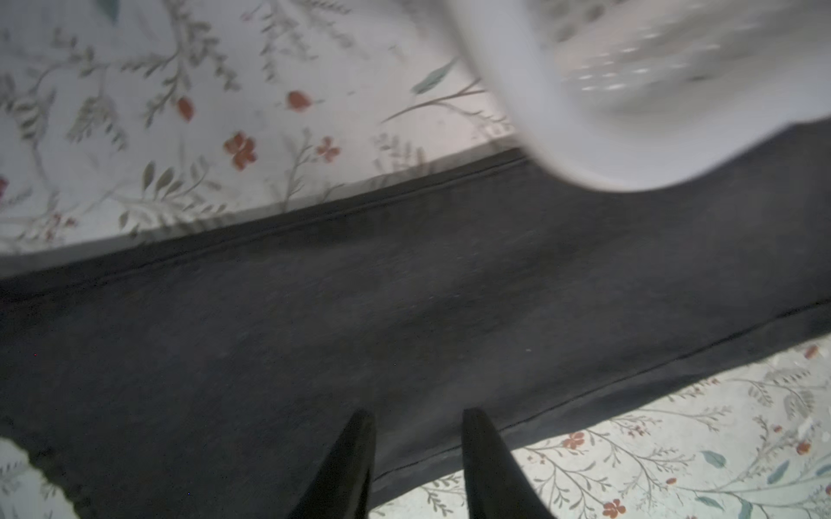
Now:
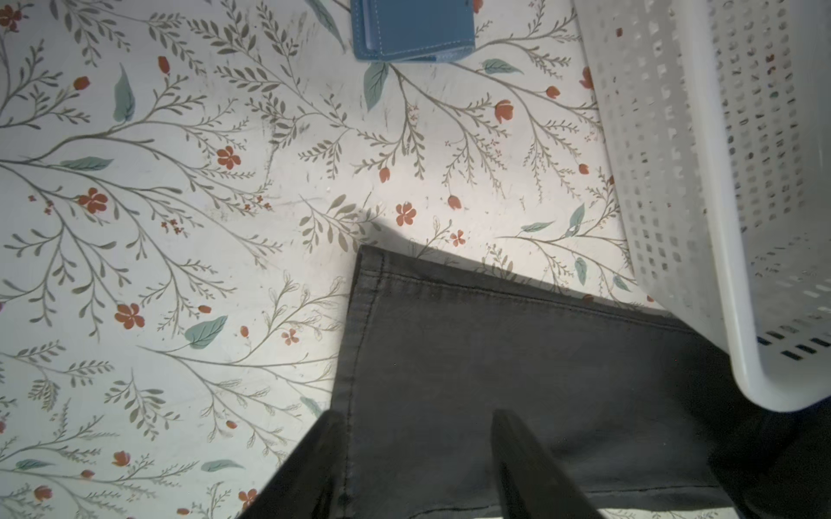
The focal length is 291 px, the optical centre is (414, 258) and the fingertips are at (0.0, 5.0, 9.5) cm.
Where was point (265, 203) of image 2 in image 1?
[67, 219]
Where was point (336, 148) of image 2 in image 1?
[105, 103]
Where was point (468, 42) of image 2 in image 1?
out of view
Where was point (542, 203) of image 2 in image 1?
[426, 38]
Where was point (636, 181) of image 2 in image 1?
out of view
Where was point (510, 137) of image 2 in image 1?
out of view
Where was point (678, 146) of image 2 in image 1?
out of view
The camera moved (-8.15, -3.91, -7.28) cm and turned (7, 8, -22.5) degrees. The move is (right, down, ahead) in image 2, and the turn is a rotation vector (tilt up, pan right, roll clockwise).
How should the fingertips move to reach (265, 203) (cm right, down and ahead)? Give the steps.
In image 1: (67, 219)
Lens distortion: small
Corrected for the turn = (67, 219) rotated by (-7, -8, 22.5) degrees = (12, 92)
Shift in x = 12 - 265 = -253 px
Pixels from centre = 12 - 414 = -402 px
Depth = (focal length * move right - pixels from centre * move ahead) / shift = (291 * (-8.15) - (-402) * (-7.28)) / (-253) = (-2371.65 - 2926.56) / (-253) = -5298.21 / (-253) = 20.9 cm
Right of the camera ~ -10.7 cm
Down from the camera ~ -3.7 cm
Offset = (right, down, depth) - fingertips = (-10.7, -3.7, 20.9) - (0.0, 5.0, 9.5) = (-10.7, -8.7, 11.4) cm
Between the fingers? no
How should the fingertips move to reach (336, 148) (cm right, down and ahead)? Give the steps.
In image 1: (105, 103)
Lens distortion: small
Corrected for the turn = (105, 103) rotated by (-7, -8, 22.5) degrees = (126, 8)
Shift in x = 126 - 336 = -210 px
Pixels from centre = 126 - 414 = -288 px
Depth = (focal length * move right - pixels from centre * move ahead) / shift = (291 * (-8.15) - (-288) * (-7.28)) / (-210) = (-2371.65 - 2096.64) / (-210) = -4468.29 / (-210) = 21.3 cm
Right of the camera ~ -5.7 cm
Down from the camera ~ -7.6 cm
Offset = (right, down, depth) - fingertips = (-5.7, -7.6, 21.3) - (0.0, 5.0, 9.5) = (-5.7, -12.6, 11.8) cm
Between the fingers? no
